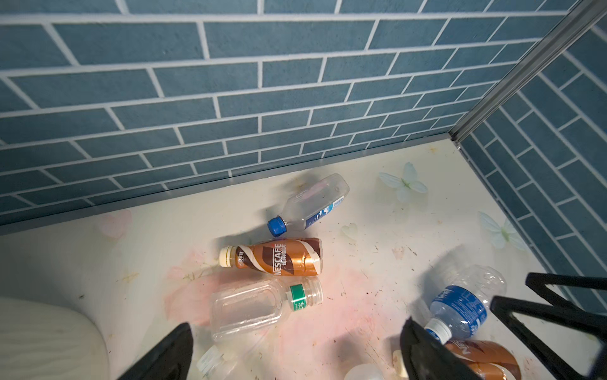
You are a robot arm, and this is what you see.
(1) To guide a person at the camera from the brown-labelled bottle at [281, 256] to the white bottle at [460, 306], do I say go right or left?
Solution: right
(2) If the image's left-right axis were kept as is, which side of the white bottle at [460, 306] would the brown-labelled bottle at [281, 256] be on: right or left?
Solution: left
